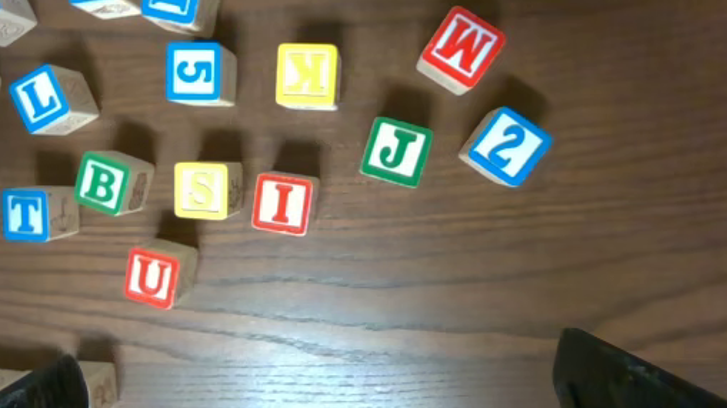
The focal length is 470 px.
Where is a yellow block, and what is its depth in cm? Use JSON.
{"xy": [306, 62], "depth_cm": 23.4}
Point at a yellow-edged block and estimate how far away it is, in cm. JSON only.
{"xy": [209, 180], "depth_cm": 25.0}
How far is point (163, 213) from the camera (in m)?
0.289
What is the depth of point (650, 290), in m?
0.249
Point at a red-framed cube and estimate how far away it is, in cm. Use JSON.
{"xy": [284, 191], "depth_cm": 24.5}
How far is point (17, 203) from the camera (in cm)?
27.1
